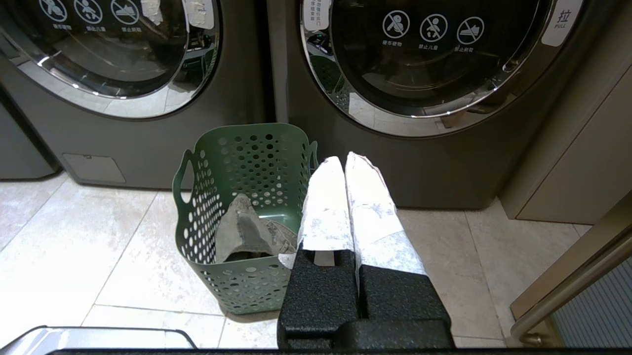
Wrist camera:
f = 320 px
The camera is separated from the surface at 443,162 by 34.2 inches.
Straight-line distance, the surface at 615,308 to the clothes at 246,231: 28.6 inches.
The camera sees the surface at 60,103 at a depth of 32.4 inches.
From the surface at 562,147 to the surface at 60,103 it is 50.6 inches.
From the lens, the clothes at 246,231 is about 31.3 inches away.
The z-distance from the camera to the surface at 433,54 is 26.8 inches.
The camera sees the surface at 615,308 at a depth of 20.8 inches.
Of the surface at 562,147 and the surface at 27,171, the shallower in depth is the surface at 562,147.
